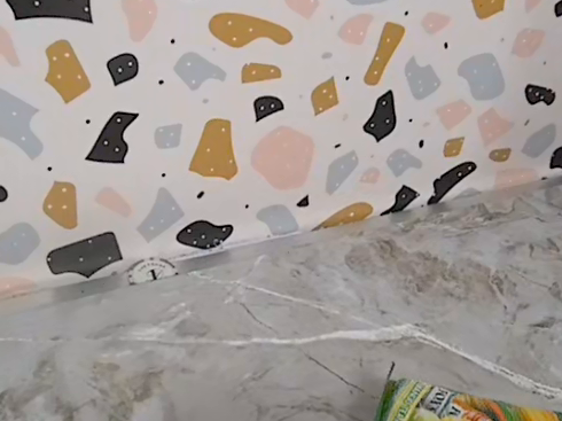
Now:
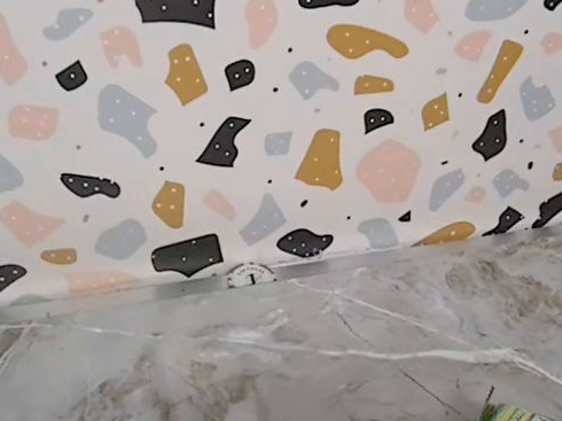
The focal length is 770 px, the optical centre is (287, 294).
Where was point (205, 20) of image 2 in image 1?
[82, 14]
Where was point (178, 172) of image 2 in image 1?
[67, 171]
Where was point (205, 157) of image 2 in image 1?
[94, 155]
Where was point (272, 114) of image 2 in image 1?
[160, 106]
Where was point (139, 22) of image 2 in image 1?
[11, 19]
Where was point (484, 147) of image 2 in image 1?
[375, 128]
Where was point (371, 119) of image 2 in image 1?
[260, 107]
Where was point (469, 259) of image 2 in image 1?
[368, 239]
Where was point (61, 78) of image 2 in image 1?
out of view
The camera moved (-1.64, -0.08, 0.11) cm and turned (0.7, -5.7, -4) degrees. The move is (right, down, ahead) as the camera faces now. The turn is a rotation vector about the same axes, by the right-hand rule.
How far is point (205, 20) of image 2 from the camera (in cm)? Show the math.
In image 1: (82, 14)
Lens distortion: small, but non-square pixels can throw off triangulation
Depth by eye: about 50.2 cm
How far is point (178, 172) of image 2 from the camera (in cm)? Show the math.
In image 1: (67, 171)
Lens distortion: small, but non-square pixels can throw off triangulation
Depth by eye: about 57.0 cm
